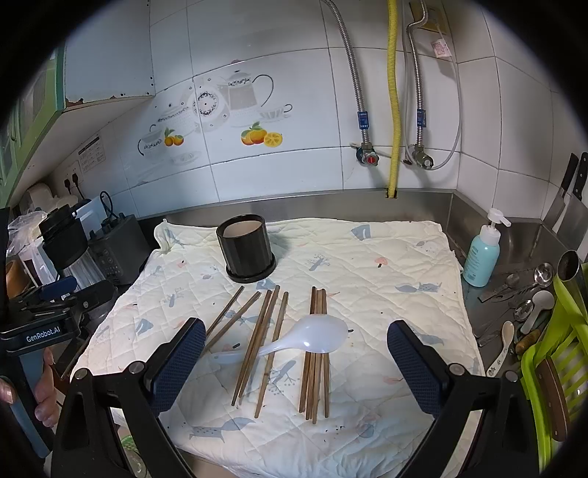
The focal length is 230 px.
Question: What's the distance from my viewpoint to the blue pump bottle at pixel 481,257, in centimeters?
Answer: About 33.0 cm from the camera.

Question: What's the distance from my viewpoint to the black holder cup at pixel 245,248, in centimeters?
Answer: About 42.7 cm from the camera.

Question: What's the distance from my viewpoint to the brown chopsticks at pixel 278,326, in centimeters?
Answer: About 36.2 cm from the camera.

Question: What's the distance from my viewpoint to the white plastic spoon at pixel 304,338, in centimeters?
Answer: About 33.2 cm from the camera.

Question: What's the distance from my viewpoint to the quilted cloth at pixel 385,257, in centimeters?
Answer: About 46.5 cm from the camera.

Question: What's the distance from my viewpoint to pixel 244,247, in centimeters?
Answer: About 42.4 cm from the camera.

